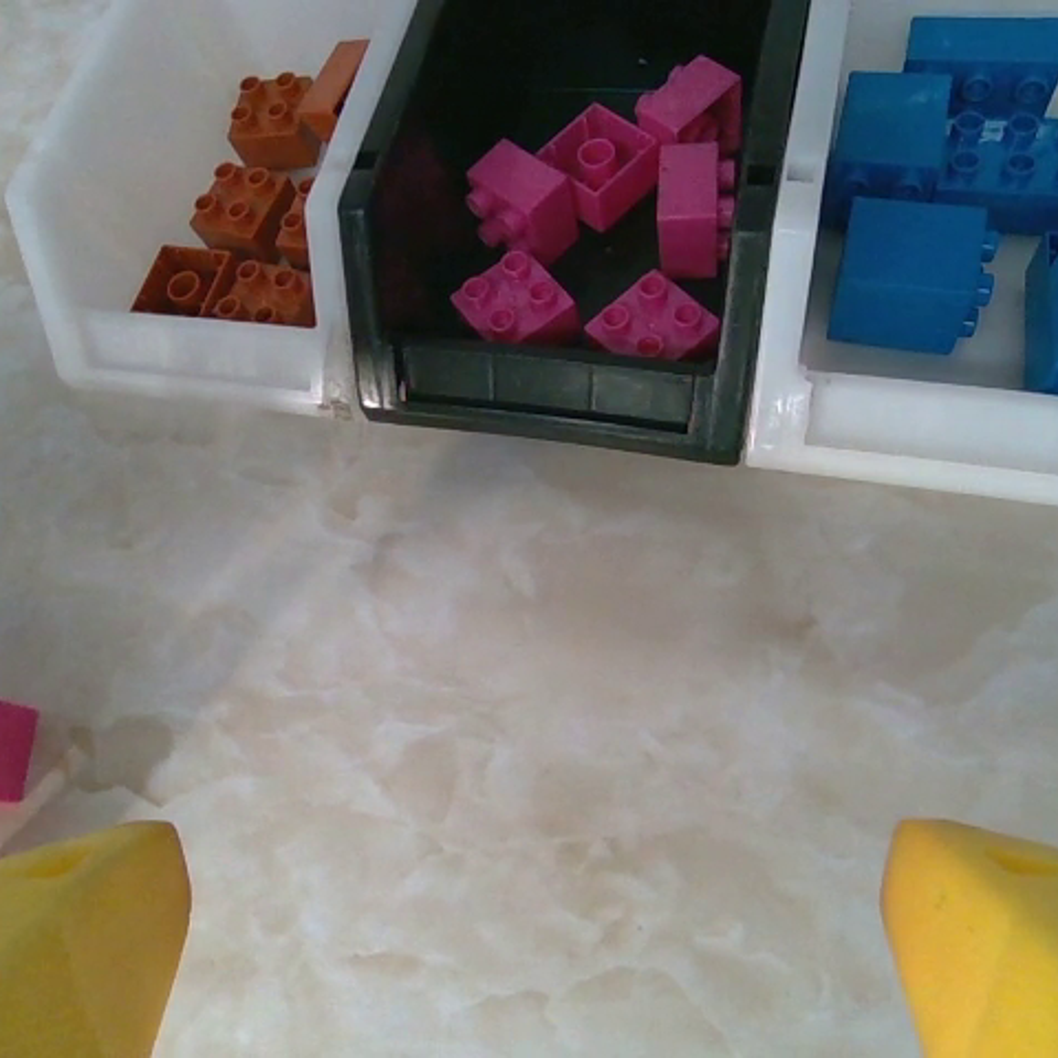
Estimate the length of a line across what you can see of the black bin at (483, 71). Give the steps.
True span ≈ 12.0 cm
Opposite edges: (348, 179), (770, 232)
Span in the image = √((770 - 348)² + (232 - 179)²) = 425 px
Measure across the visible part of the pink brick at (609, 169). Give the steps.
True span ≈ 3.8 cm
Opposite edges: (568, 124), (638, 201)
Span in the image = √((638 - 568)² + (201 - 124)²) = 104 px
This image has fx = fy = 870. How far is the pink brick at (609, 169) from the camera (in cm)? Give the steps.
Distance from the camera = focal length × true span / span in the image = 870 × 3.8 / 104 = 31.8 cm
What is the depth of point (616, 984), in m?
0.23
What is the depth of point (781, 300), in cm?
22.2
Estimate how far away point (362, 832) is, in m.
0.26
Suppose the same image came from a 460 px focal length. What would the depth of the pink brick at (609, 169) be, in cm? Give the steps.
Distance from the camera = focal length × true span / span in the image = 460 × 3.8 / 104 = 16.8 cm
